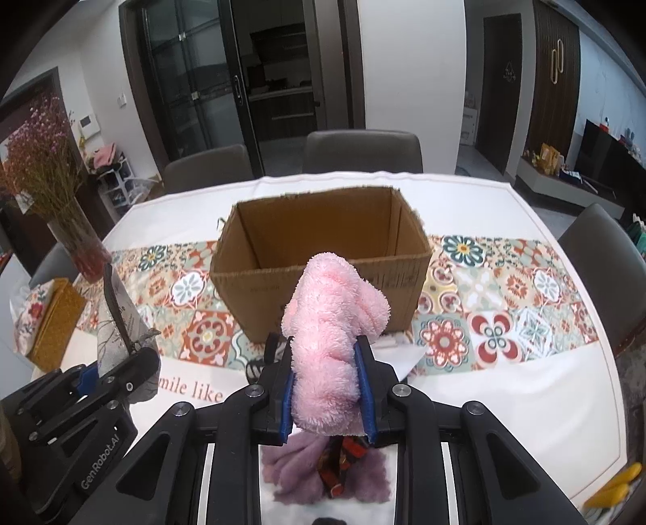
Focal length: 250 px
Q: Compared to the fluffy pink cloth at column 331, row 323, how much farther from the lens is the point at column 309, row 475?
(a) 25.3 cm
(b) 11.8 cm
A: (b)
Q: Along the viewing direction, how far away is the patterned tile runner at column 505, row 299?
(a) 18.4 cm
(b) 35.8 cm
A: (b)
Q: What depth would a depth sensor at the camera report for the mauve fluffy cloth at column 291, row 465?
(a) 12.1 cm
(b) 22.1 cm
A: (b)
